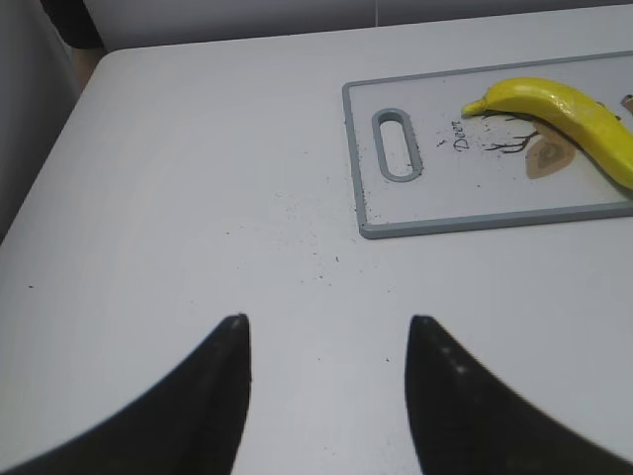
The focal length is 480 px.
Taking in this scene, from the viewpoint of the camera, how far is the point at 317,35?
0.643 meters

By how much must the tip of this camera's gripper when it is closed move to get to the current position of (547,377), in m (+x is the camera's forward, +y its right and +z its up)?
(0.211, 0.152, -0.072)

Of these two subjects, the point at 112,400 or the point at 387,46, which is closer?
the point at 112,400

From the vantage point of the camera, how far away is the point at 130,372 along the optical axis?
0.363m

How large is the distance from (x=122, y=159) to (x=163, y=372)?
47.8cm

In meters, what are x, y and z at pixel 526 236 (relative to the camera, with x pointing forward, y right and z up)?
(0.408, 0.173, -0.011)

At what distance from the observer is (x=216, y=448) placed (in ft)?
0.355

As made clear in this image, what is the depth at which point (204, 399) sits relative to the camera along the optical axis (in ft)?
0.318

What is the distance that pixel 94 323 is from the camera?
0.393 metres

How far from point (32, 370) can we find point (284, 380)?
195 millimetres

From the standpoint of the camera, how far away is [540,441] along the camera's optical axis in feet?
0.226

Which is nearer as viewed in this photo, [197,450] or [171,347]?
[197,450]

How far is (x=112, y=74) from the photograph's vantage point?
0.629 metres

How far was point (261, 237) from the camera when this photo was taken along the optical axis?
43.4 centimetres

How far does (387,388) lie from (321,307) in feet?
0.263

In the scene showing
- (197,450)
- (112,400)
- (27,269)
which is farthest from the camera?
(27,269)

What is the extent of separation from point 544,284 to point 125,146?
1.431 feet

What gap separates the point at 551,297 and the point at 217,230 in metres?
0.284

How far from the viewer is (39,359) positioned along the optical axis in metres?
0.377

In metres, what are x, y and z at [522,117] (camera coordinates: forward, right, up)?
(0.494, 0.205, 0.106)

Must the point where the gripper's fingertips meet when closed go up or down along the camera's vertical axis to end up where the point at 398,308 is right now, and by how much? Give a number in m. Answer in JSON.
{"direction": "down", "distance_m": 0.034}

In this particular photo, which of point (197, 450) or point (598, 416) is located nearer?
point (197, 450)

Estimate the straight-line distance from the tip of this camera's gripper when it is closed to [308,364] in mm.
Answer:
244

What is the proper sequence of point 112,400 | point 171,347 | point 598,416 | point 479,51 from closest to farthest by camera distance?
point 598,416
point 112,400
point 171,347
point 479,51

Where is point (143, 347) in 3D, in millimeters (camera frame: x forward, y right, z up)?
(375, -135, -96)

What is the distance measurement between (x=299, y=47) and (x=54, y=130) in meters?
0.328

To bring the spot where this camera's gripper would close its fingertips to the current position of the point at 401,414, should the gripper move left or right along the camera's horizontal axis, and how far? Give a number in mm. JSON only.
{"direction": "right", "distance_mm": 52}
